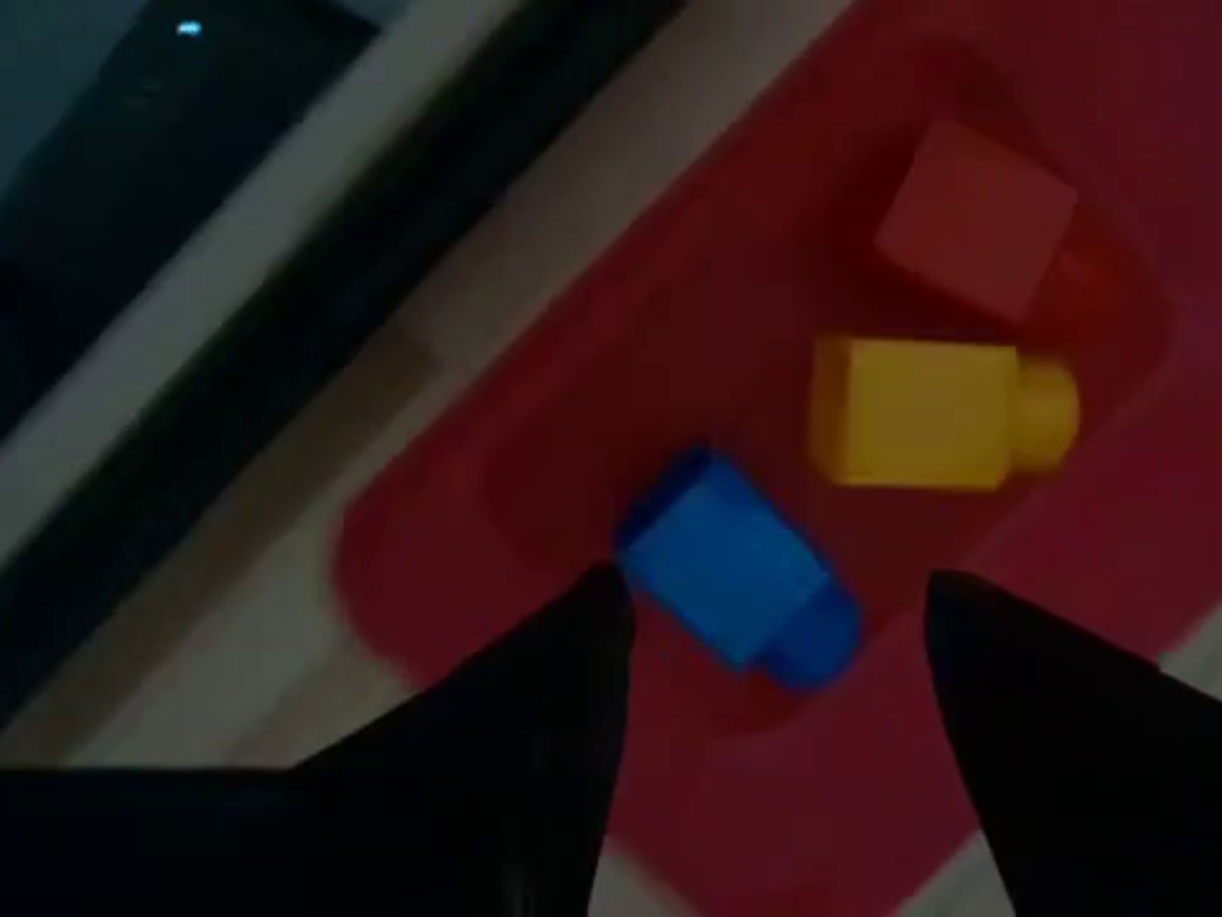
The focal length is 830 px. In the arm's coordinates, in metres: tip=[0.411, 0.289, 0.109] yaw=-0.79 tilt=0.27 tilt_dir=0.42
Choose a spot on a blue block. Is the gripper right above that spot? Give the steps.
Blue block: pixel (719, 559)
Going straight down, the gripper lands at: (736, 529)
Gap right in the image: about -0.004 m
Gap up in the image: about -0.006 m
Image right, in the arm's axes = (cos(yaw), sin(yaw)) = (cos(-0.79), sin(-0.79)) = (0.704, -0.710)
Image up, in the arm's axes = (-sin(yaw), cos(yaw)) = (0.710, 0.704)
Move = gap right * image right + gap up * image up = -0.004 * (0.704, -0.710) + (-0.006) * (0.710, 0.704) = (-0.007, -0.001) m
New position = tip + move = (0.411, 0.289) + (-0.007, -0.001) = (0.404, 0.288) m
Length of the move = sqrt((-0.007)^2 + (-0.001)^2) = 0.007 m
Lined up (within 0.02 m)? 0.007 < 0.02, so yes
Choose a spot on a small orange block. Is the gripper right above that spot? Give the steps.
Small orange block: pixel (973, 230)
Going straight down, the gripper lands at: (736, 529)
Gap right in the image: about 0.049 m
Gap up in the image: about 0.061 m
Image right, in the arm's axes = (cos(yaw), sin(yaw)) = (cos(-0.79), sin(-0.79)) = (0.704, -0.710)
Image up, in the arm's axes = (-sin(yaw), cos(yaw)) = (0.710, 0.704)
Move = gap right * image right + gap up * image up = 0.049 * (0.704, -0.710) + 0.061 * (0.710, 0.704) = (0.078, 0.008) m
New position = tip + move = (0.411, 0.289) + (0.078, 0.008) = (0.489, 0.297) m
Length of the move = sqrt(0.078^2 + 0.008^2) = 0.078 m
Lined up (within 0.02 m)? 0.078 >= 0.02, so no
